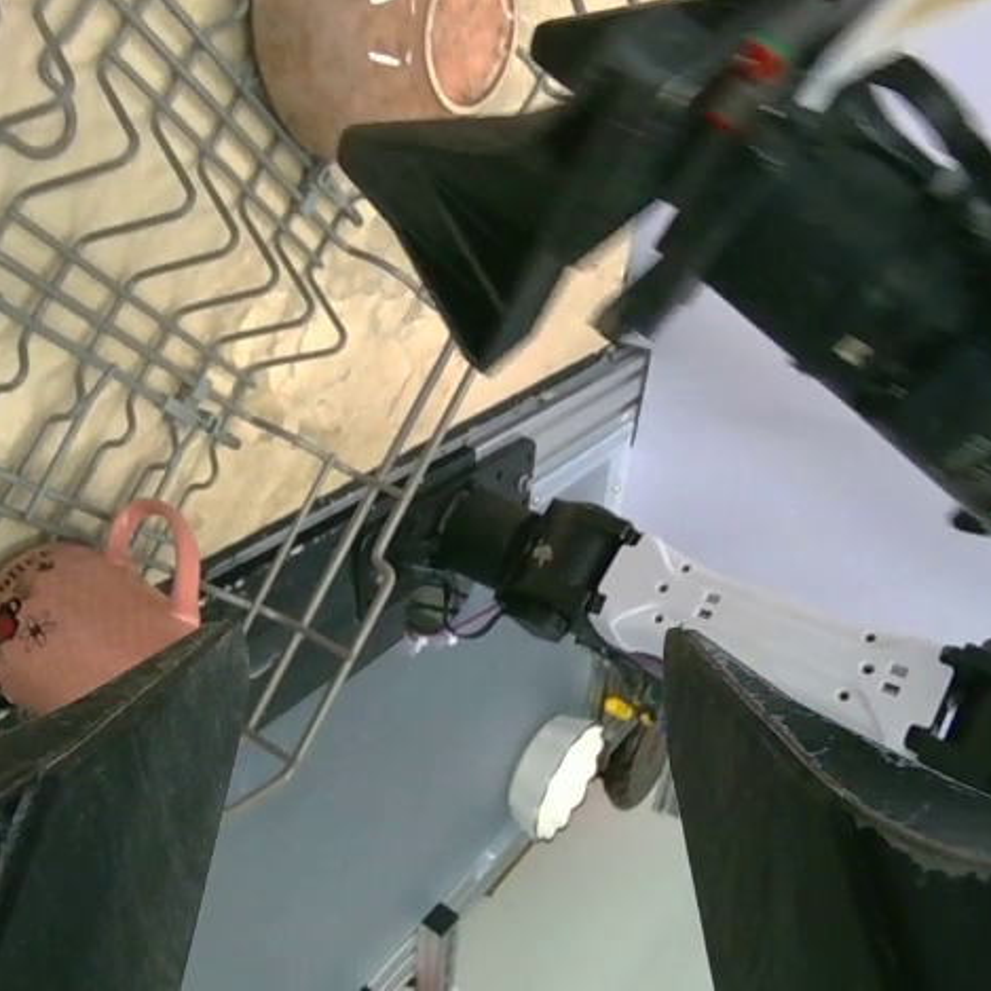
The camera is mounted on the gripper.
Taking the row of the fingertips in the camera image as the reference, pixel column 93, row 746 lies below it.
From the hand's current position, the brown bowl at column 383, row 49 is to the left.
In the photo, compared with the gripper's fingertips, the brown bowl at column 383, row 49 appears higher.
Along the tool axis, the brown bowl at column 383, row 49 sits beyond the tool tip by 11 in.
